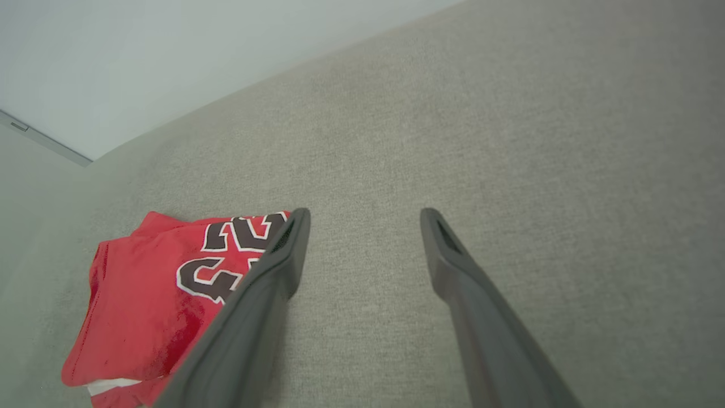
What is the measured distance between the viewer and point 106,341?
22.3 cm

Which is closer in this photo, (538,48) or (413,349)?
(413,349)

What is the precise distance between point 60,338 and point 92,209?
8.24 inches

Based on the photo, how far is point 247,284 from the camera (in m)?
0.07

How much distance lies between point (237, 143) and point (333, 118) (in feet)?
0.45

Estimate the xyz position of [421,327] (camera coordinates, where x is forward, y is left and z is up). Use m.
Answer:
(0.176, -0.038, -0.081)

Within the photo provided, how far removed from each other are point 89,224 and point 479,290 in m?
0.55

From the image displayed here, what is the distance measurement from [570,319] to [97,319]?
37.3 cm

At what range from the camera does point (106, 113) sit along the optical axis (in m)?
0.73

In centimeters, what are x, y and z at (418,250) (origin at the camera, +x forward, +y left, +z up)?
(19.7, -4.1, -3.5)

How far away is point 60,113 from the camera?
728 mm

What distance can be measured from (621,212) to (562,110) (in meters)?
0.09

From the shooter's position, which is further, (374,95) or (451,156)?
(374,95)

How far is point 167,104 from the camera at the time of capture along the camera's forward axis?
0.70 meters

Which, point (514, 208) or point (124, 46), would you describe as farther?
point (124, 46)

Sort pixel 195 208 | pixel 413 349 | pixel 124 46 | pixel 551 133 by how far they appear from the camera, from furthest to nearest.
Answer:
pixel 124 46, pixel 195 208, pixel 551 133, pixel 413 349

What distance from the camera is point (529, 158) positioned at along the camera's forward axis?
199 millimetres

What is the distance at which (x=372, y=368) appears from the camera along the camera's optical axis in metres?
0.18

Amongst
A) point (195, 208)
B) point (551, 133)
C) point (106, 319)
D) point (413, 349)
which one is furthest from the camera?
point (195, 208)

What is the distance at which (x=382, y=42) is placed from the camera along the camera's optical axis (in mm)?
362

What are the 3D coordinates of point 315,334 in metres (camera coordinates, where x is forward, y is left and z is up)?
(0.198, 0.033, -0.095)

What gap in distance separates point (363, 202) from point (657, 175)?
0.20 meters

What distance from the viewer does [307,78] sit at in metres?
0.38
